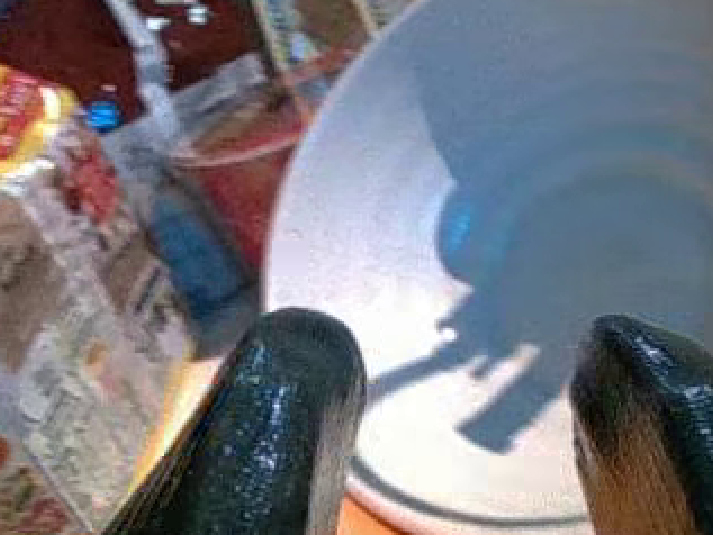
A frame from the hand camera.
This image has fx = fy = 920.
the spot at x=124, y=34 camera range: 0.401 m
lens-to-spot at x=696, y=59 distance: 0.241 m
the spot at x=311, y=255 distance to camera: 0.269 m
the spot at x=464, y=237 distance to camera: 0.284 m
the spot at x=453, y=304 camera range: 0.276 m
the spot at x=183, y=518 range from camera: 0.066 m
